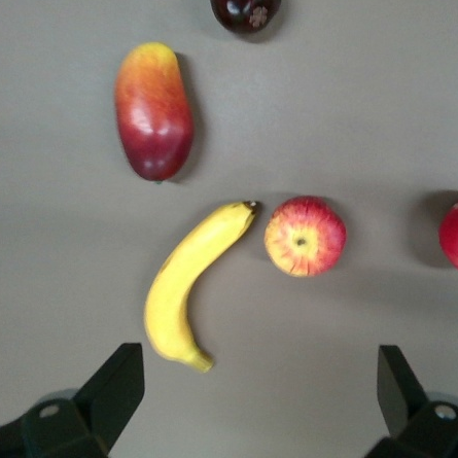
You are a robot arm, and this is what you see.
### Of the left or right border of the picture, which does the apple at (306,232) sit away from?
Left.

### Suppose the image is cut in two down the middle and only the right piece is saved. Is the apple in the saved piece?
Yes.

